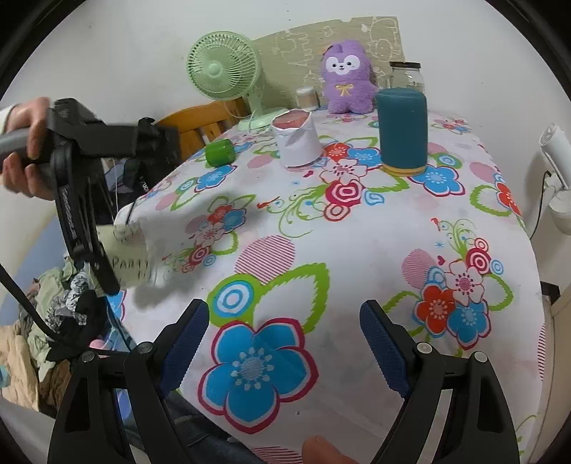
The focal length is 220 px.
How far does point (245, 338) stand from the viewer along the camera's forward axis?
15.5cm

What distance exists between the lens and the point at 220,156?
0.393m

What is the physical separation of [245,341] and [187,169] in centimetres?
46.6

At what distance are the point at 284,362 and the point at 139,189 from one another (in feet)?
3.616

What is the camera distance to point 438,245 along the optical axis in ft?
0.529

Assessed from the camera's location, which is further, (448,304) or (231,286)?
(231,286)

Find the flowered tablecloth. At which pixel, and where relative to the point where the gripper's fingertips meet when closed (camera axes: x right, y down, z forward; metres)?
[357,250], offset (0.062, -0.031, 0.055)

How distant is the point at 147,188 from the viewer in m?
0.901

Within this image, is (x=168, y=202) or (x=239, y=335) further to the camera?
(x=168, y=202)

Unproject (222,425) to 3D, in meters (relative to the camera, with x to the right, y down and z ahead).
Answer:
(-0.042, 0.125, 0.108)

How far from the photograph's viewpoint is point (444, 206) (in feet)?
0.616

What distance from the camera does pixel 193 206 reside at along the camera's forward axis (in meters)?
0.327

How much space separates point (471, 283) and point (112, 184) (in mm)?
1578

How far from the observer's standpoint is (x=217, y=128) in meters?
0.782

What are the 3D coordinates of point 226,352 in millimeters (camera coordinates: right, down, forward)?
(-44, 83, 150)

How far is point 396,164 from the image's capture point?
0.772 ft

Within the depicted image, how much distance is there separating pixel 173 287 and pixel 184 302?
3.0cm

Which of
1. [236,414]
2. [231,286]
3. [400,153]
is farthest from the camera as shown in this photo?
[400,153]
